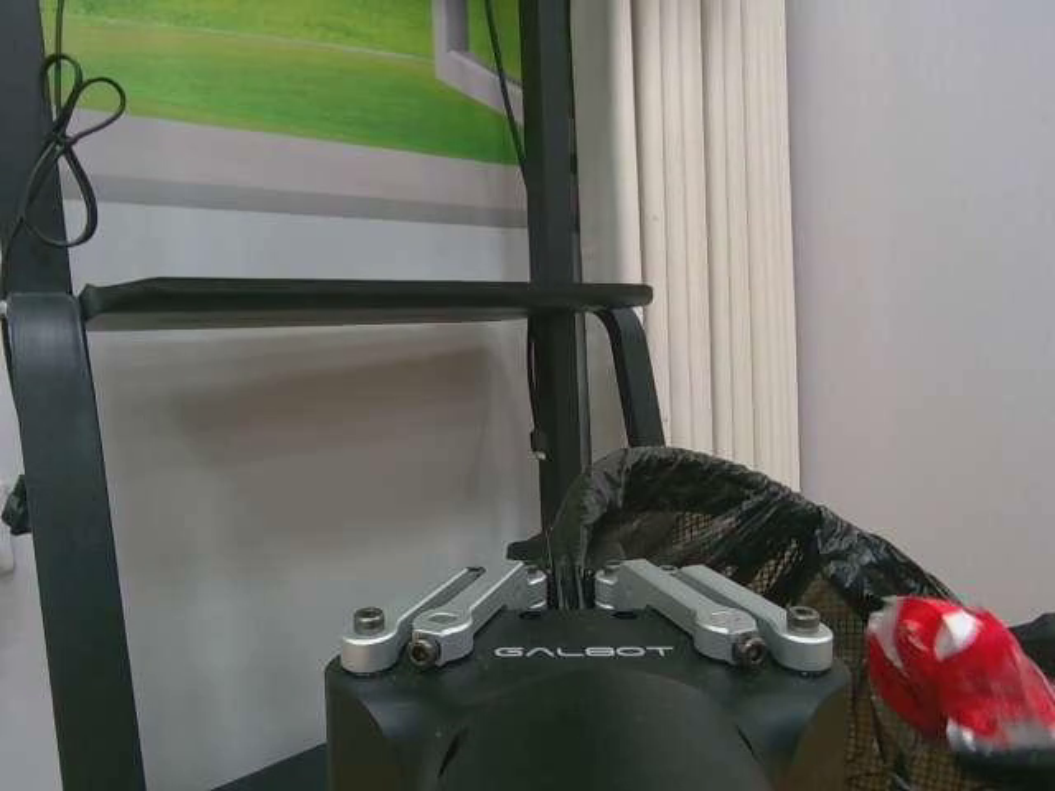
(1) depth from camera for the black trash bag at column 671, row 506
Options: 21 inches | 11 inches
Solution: 11 inches
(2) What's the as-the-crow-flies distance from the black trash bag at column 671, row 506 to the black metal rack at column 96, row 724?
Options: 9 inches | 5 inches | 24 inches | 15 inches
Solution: 15 inches
